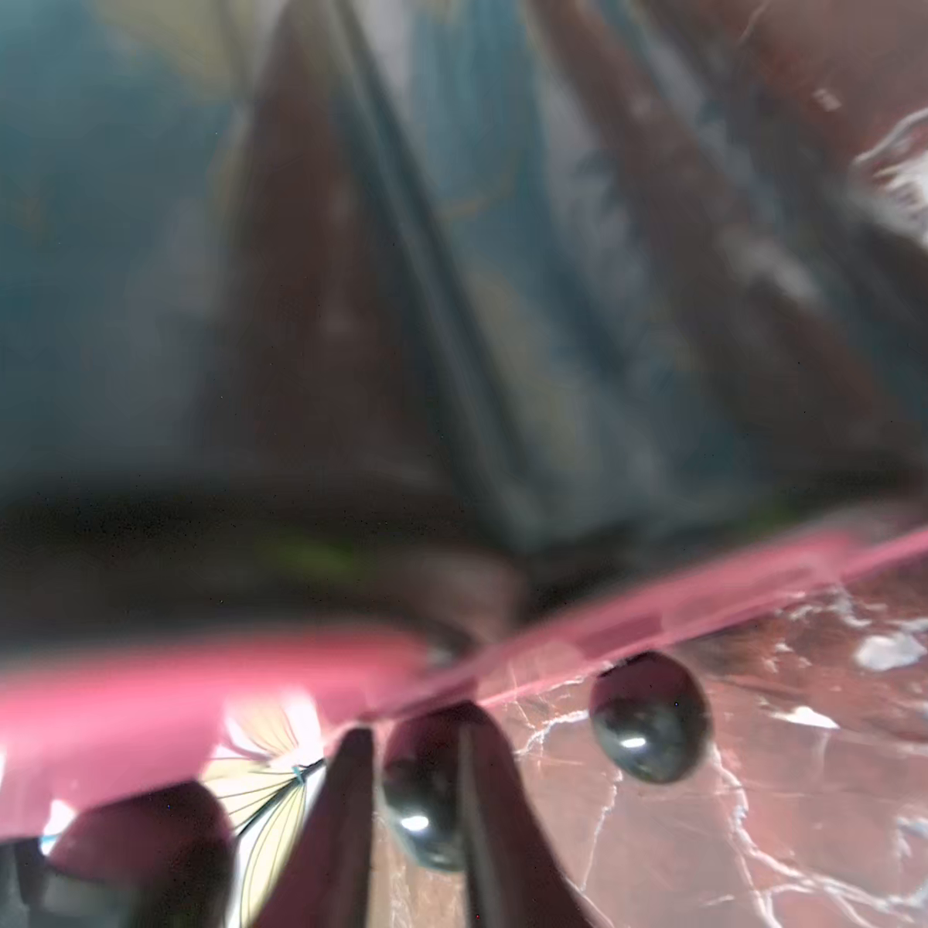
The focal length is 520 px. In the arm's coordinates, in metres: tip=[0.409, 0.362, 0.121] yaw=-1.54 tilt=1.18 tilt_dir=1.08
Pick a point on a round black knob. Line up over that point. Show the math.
Round black knob: pixel (651, 713)
Where the gripper would land: (690, 684)
Gap right in the image ~ -0.004 m
Gap up in the image ~ -0.007 m
Image right, in the arm's axes = (cos(yaw), sin(yaw)) = (cos(-1.54), sin(-1.54)) = (0.031, -1.000)
Image up, in the arm's axes = (-sin(yaw), cos(yaw)) = (1.000, 0.031)
Move = gap right * image right + gap up * image up = -0.004 * (0.031, -1.000) + (-0.007) * (1.000, 0.031) = (-0.007, 0.004) m
New position = tip + move = (0.409, 0.362) + (-0.007, 0.004) = (0.402, 0.366) m
Length of the move = sqrt((-0.007)**2 + 0.004**2) = 0.008 m
Already lined up (within 0.02 m)? 0.008 < 0.02, so yes
